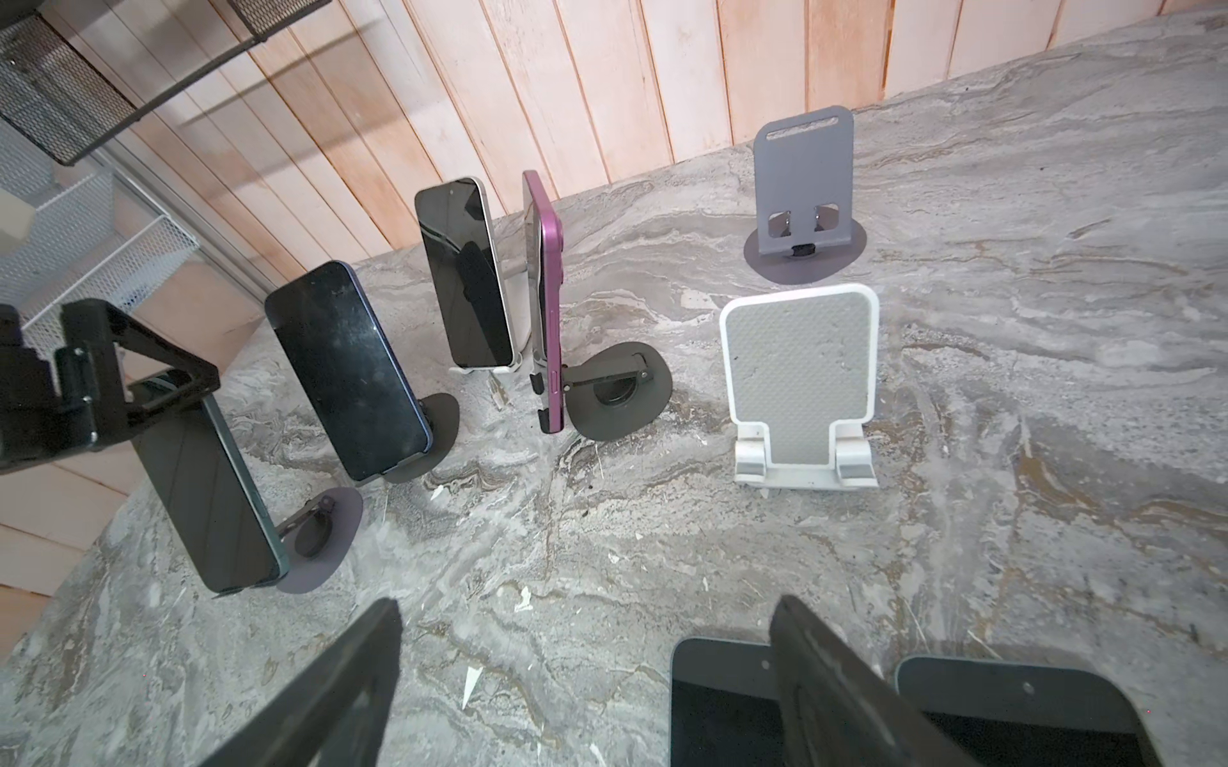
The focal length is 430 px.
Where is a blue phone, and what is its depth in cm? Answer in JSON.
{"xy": [346, 371], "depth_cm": 31.6}
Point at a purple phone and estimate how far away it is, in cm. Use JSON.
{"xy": [549, 299], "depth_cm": 22.2}
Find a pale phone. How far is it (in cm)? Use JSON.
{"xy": [465, 272], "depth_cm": 36.1}
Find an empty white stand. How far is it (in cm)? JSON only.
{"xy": [797, 371], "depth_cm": 20.8}
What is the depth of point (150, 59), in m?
0.502
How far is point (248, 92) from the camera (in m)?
0.518
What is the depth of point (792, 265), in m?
0.335
